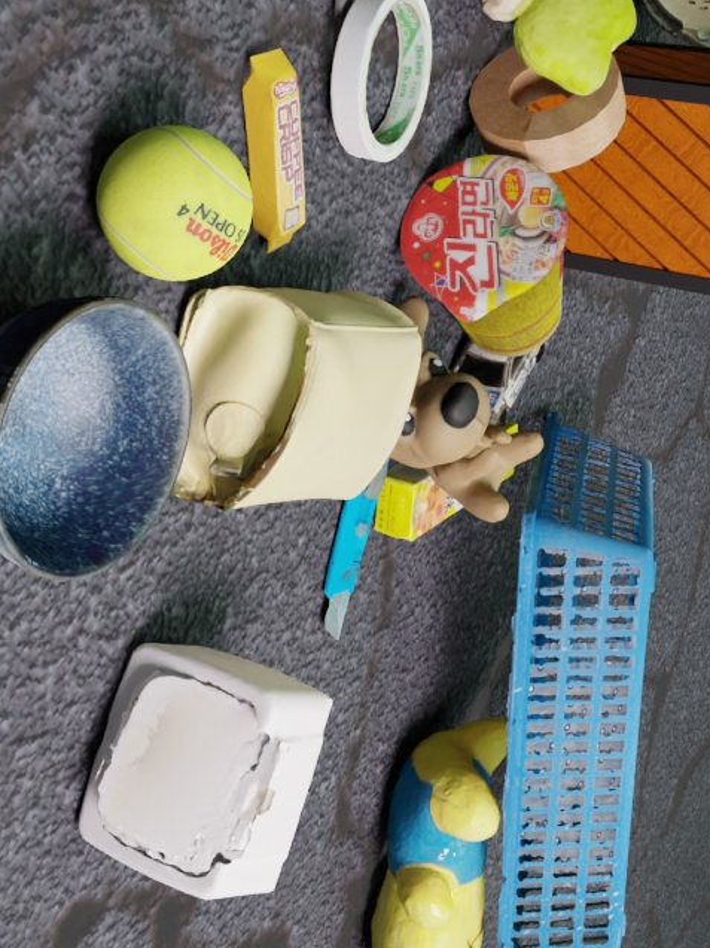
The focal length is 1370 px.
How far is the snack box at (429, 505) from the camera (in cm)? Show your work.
Edge pixels: (380, 485), (519, 431)
True span ≈ 10.0 cm
Apparent span = √((519 - 380)² + (485 - 431)²) = 149 px
Distance = focal length · true span / apparent span = 1370 · 10.0 / 149 = 91.9 cm
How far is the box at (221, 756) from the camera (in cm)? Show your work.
Edge pixels: (239, 657), (165, 885)
True span ≈ 11.5 cm
Apparent span = √((239 - 165)² + (885 - 657)²) = 240 px
Distance = focal length · true span / apparent span = 1370 · 11.5 / 240 = 65.6 cm
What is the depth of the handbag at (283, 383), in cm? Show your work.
Edge pixels: (180, 349), (424, 349)
True span ≈ 12.2 cm
Apparent span = 424 - 180 = 244 px
Distance = focal length · true span / apparent span = 1370 · 12.2 / 244 = 68.5 cm
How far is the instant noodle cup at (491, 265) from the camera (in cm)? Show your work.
Edge pixels: (492, 154), (494, 354)
True span ≈ 12.5 cm
Apparent span = √((494 - 492)² + (354 - 154)²) = 200 px
Distance = focal length · true span / apparent span = 1370 · 12.5 / 200 = 85.6 cm
